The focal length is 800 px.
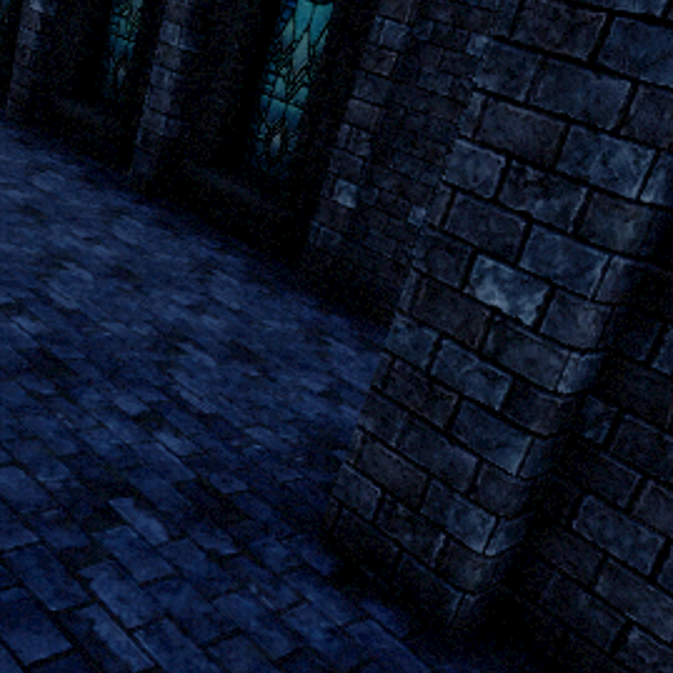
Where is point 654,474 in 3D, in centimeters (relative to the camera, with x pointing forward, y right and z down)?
(300, 123, 54)

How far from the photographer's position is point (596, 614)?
3.16 meters

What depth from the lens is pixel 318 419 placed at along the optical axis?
16.6ft

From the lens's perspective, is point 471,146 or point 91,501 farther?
point 91,501

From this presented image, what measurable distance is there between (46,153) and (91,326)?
221 inches

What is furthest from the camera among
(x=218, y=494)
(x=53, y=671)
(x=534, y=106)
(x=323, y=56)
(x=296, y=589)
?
(x=323, y=56)

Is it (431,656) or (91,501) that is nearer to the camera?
(431,656)

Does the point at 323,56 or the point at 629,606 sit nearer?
the point at 629,606

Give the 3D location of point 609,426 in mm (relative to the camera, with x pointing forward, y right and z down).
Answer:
(3113, 1089, 365)

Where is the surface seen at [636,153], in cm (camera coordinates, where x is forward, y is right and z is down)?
(274, 104, -62)

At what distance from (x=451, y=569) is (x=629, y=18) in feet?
7.14

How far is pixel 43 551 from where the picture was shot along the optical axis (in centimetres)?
306

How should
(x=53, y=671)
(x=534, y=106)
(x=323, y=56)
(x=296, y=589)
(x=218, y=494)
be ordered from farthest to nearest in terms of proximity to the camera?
(x=323, y=56) → (x=218, y=494) → (x=296, y=589) → (x=534, y=106) → (x=53, y=671)

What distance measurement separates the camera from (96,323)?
540 centimetres

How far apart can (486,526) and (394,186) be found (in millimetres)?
4793

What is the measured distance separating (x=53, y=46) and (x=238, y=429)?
28.5 ft

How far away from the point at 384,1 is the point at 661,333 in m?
5.38

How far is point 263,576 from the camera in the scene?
10.9ft

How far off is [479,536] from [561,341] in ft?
2.84

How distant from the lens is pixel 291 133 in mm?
8852

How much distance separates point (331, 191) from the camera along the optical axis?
7.84 meters

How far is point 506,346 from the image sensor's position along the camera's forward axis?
121 inches

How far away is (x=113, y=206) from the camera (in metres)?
8.68
